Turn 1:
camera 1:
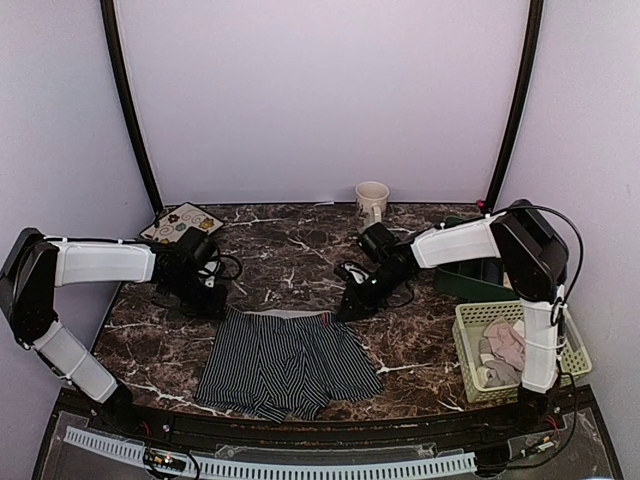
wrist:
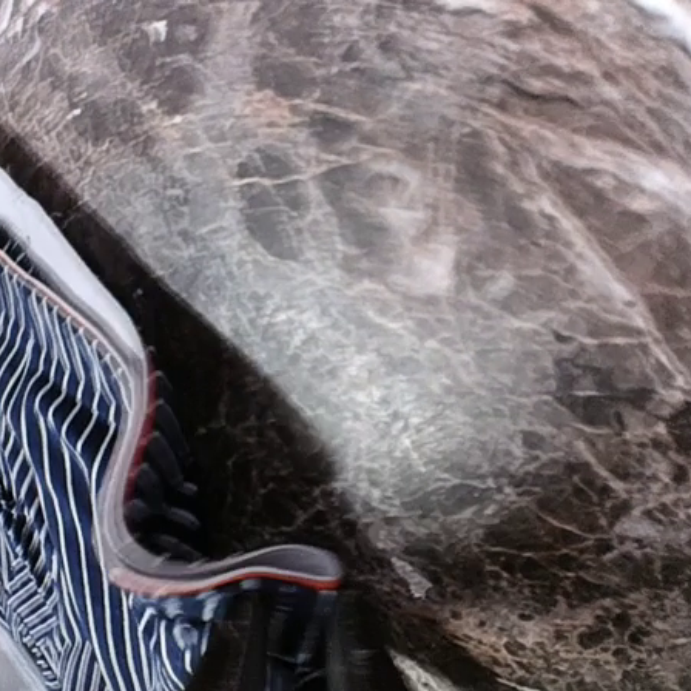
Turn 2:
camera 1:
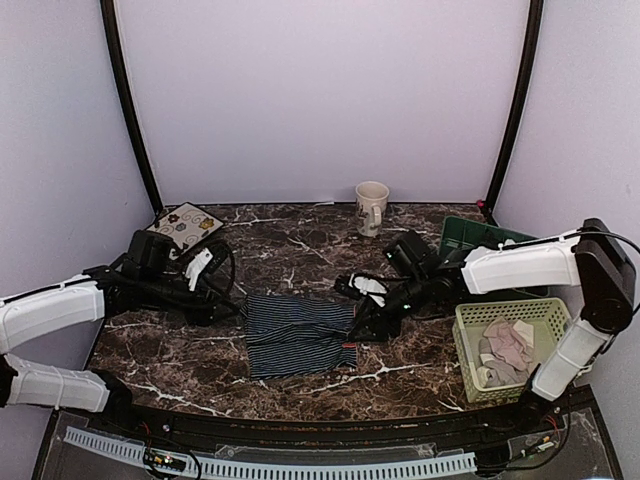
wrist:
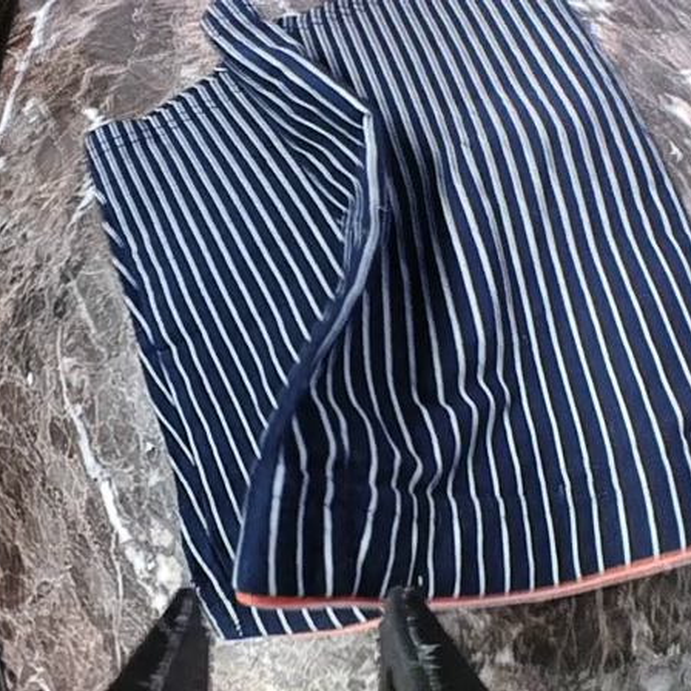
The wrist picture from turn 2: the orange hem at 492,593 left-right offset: Right: 2.2 in
